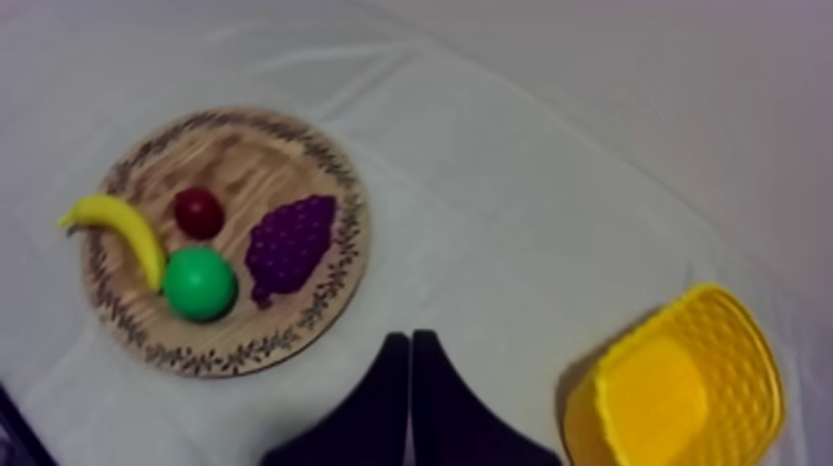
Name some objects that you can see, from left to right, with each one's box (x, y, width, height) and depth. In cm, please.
1. yellow banana: [58, 195, 108, 96], 39.0 cm
2. round wooden plate: [82, 108, 287, 269], 48.2 cm
3. green ball: [162, 247, 75, 75], 36.1 cm
4. red plastic fruit: [174, 187, 50, 53], 40.7 cm
5. purple grape bunch: [245, 196, 91, 113], 39.6 cm
6. yellow plastic basket: [564, 284, 221, 182], 45.0 cm

